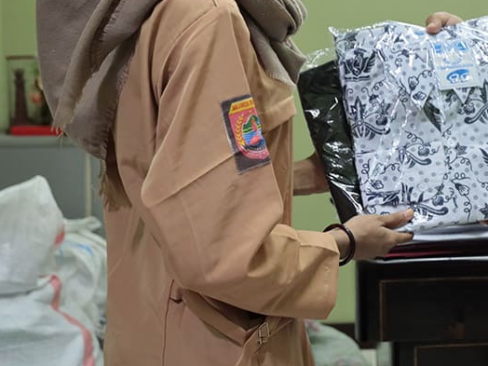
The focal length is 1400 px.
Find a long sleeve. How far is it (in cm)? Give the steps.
Location: (221, 166)
Opposite edges: (165, 3), (273, 313)
Span in the image = √((273 − 165)² + (313 − 3)²) = 328 px
True span ≈ 36.2 cm
Depth = focal length × true span ÷ span in the image = 1400 × 36.2 ÷ 328 = 154.5 cm
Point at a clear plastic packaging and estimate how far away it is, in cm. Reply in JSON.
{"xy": [447, 118], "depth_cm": 199.4}
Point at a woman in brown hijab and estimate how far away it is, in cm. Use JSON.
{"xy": [191, 74], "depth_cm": 151.7}
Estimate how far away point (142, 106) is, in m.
1.569
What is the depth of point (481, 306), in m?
2.117
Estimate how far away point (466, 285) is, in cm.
210.7
